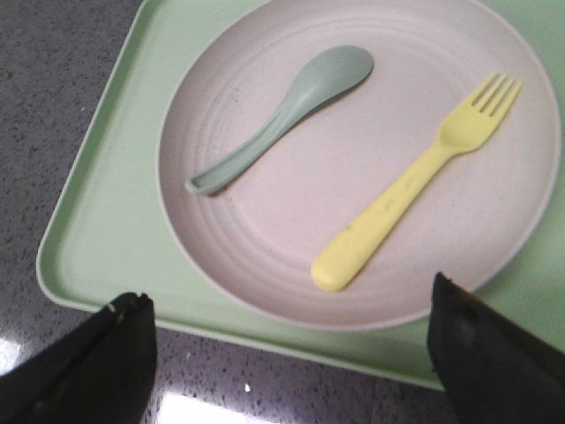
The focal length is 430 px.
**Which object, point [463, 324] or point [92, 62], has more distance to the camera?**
Point [92, 62]

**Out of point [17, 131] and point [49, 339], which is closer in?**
Point [49, 339]

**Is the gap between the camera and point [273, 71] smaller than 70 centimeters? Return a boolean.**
True

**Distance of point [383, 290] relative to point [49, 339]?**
21.1 centimeters

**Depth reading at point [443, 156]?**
25.0 centimeters

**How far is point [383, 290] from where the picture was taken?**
22.4 centimeters

